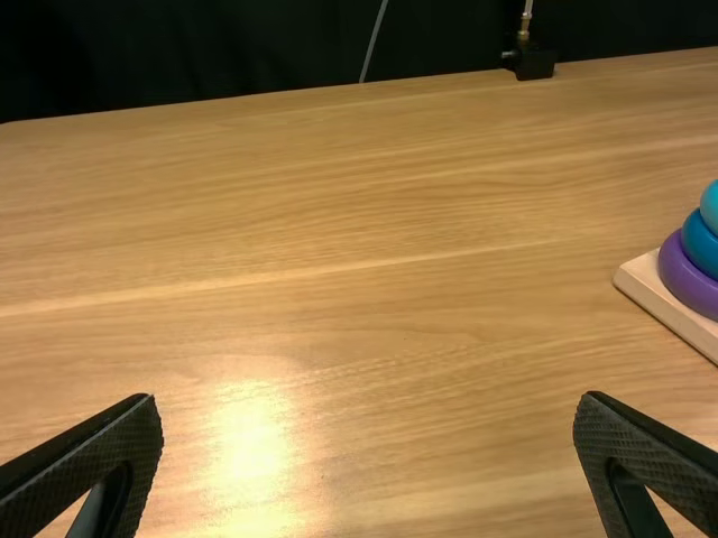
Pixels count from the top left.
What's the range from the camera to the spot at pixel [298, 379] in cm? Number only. 24.7
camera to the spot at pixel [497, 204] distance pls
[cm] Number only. 35.8
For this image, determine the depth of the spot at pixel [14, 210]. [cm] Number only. 39.8
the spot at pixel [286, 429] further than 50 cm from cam No.
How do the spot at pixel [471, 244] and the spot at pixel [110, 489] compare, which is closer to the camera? spot at pixel [110, 489]
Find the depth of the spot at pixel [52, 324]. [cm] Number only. 29.0
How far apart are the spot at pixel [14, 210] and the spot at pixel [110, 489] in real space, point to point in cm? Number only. 44.2
